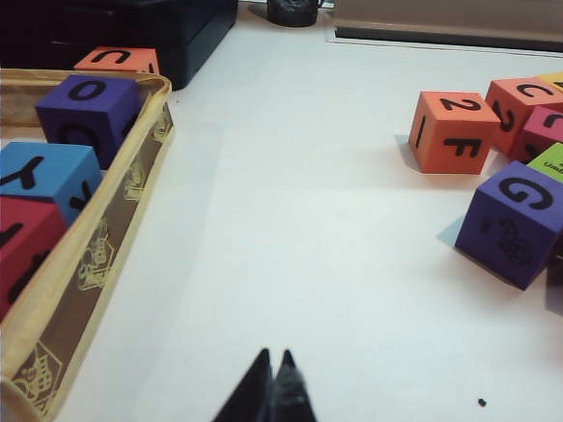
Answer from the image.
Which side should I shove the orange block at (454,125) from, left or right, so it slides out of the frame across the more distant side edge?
right
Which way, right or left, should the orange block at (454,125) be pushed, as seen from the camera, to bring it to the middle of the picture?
left
